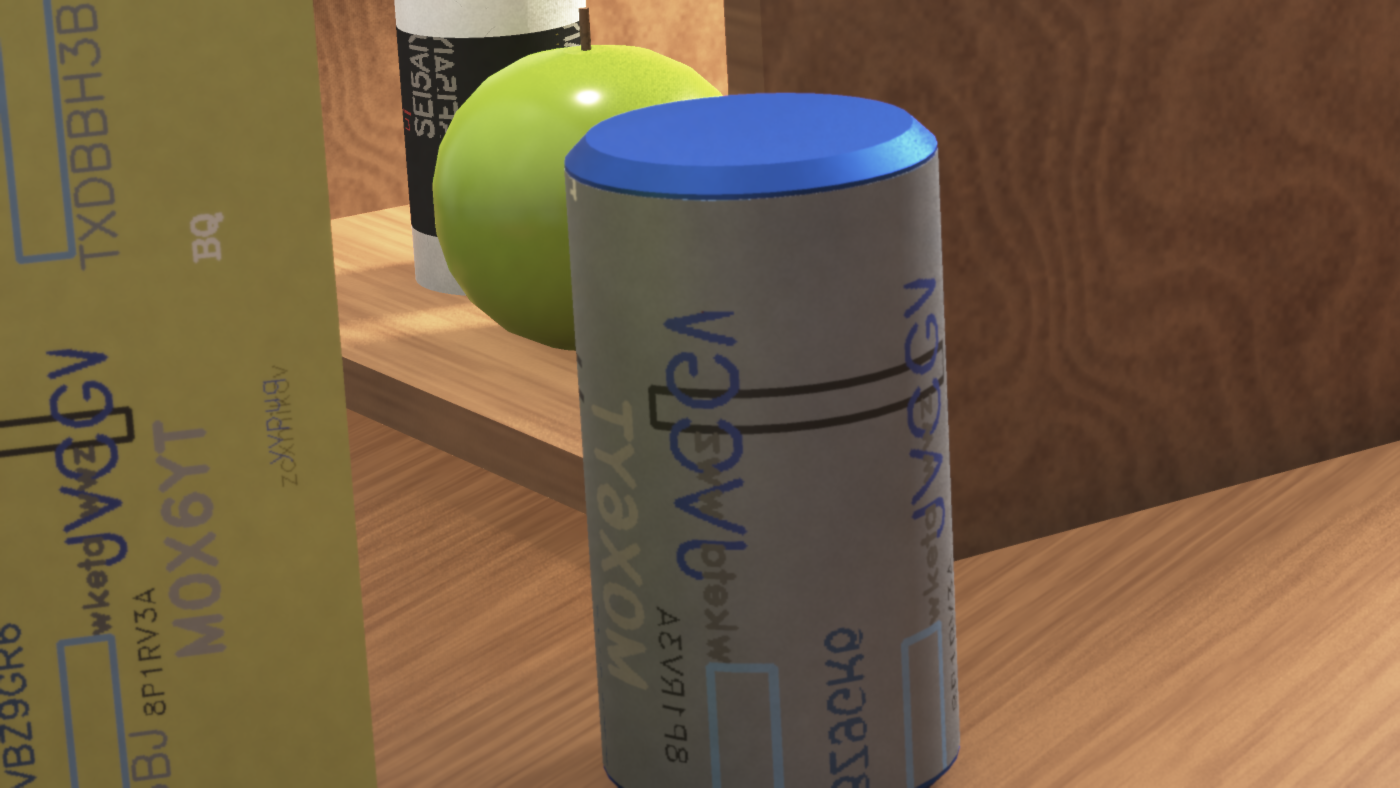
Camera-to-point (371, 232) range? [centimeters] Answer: Approximately 109.7 cm.
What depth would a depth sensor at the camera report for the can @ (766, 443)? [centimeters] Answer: Approximately 67.8 cm.
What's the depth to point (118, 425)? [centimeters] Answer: Approximately 62.1 cm.
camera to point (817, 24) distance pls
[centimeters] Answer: Approximately 79.2 cm.
